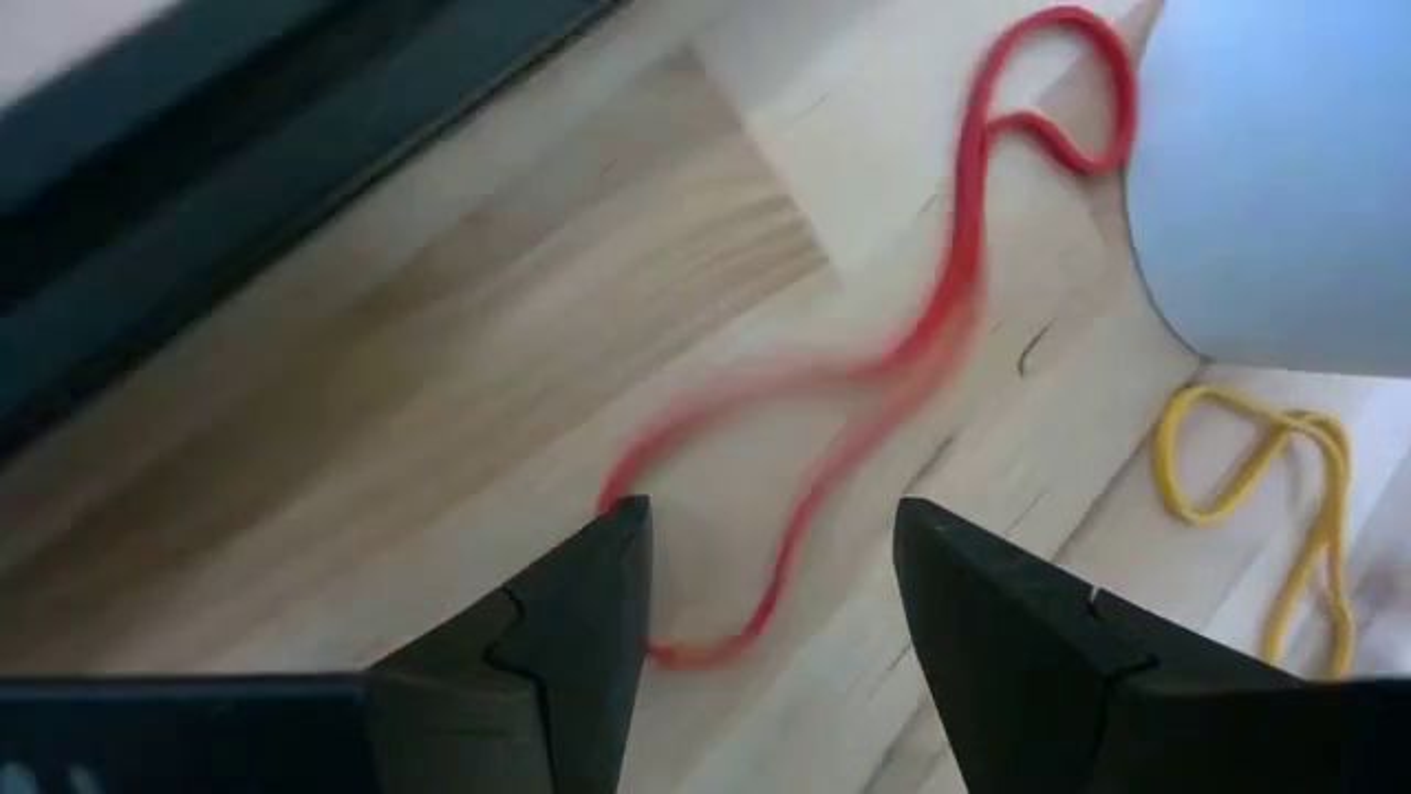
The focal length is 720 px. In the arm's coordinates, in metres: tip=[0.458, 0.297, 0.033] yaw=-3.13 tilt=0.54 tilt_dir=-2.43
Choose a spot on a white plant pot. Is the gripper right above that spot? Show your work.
White plant pot: at (1293, 179)
Going straight down, the gripper lands at: (755, 520)
Error right in the picture ~ 0.083 m
Error up in the picture ~ 0.056 m
Picture right, in the arm's axes = (cos(yaw), sin(yaw)) = (cos(-3.13), sin(-3.13)) = (-1.000, -0.012)
Picture up, in the arm's axes = (-sin(yaw), cos(yaw)) = (0.012, -1.000)
Move = error right * picture right + error up * picture up = 0.083 * (-1.000, -0.012) + 0.056 * (0.012, -1.000) = (-0.082, -0.057) m
New position = tip + move = (0.458, 0.297) + (-0.082, -0.057) = (0.376, 0.240) m
Length of the move = sqrt((-0.082)**2 + (-0.057)**2) = 0.100 m
Lined up (within 0.02 m)? 0.100 >= 0.02, so no
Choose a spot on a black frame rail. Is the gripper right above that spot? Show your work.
Black frame rail: at (263, 153)
Going straight down, the gripper lands at: (755, 520)
Error right in the picture ~ -0.066 m
Error up in the picture ~ 0.045 m
Picture right, in the arm's axes = (cos(yaw), sin(yaw)) = (cos(-3.13), sin(-3.13)) = (-1.000, -0.012)
Picture up, in the arm's axes = (-sin(yaw), cos(yaw)) = (0.012, -1.000)
Move = error right * picture right + error up * picture up = -0.066 * (-1.000, -0.012) + 0.045 * (0.012, -1.000) = (0.067, -0.044) m
New position = tip + move = (0.458, 0.297) + (0.067, -0.044) = (0.525, 0.253) m
Length of the move = sqrt(0.067**2 + (-0.044)**2) = 0.080 m
Lined up (within 0.02 m)? 0.080 >= 0.02, so no
